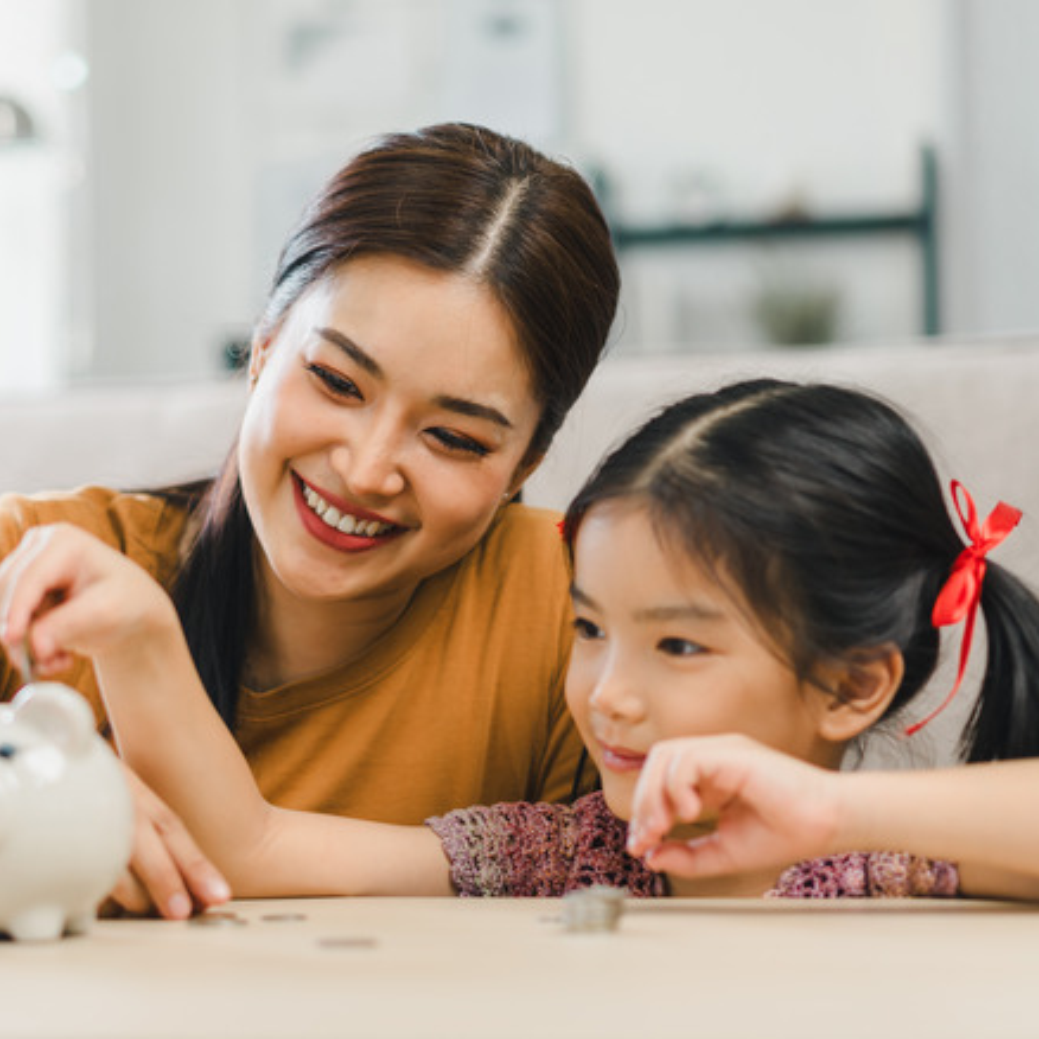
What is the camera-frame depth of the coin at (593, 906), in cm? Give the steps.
Edge pixels: (561, 909), (625, 909)
Physical size across the line of sight ≈ 2.9 cm
Apparent size = 625 - 561 = 64 px
Focal length ≈ 1770 px
Depth = focal length × physical size / apparent size = 1770 × 2.9 / 64 = 80.2 cm
